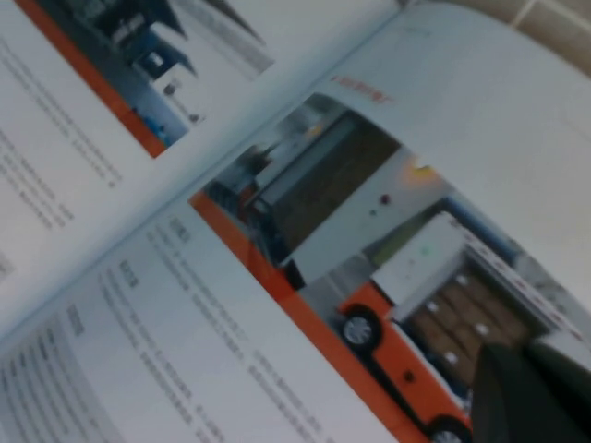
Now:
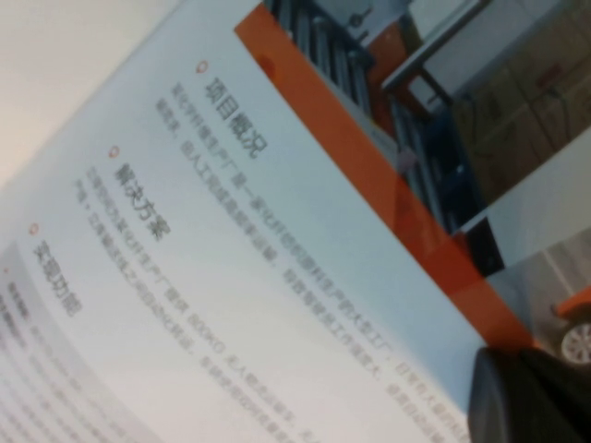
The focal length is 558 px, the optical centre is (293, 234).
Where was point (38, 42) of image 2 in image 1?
[87, 218]
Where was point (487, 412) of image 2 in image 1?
on the gripper
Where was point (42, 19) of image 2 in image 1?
[91, 207]
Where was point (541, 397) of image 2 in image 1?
on the gripper
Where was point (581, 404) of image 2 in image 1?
on the gripper
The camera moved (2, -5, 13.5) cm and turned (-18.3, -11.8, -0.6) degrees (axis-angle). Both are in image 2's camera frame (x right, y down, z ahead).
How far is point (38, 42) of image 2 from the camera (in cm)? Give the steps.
In image 1: (87, 218)
Lens distortion: small
Without the rotation = (87, 218) rotated by (18.3, 11.8, 0.6) degrees = (203, 35)
Disparity in x = 203 - 38 = 165 px
Pixels from centre = 203 - 293 = -90 px
Depth = (focal length * move right - pixels from centre * move ahead) / disparity = (558 * 2 - (-90) * 13.5) / 165 = (1116 - (-1215)) / 165 = 2331 / 165 = 14.1 cm
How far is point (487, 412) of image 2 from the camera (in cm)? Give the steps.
In image 1: it moves with the camera, so can't triangulate
Depth ≈ 10.7 cm
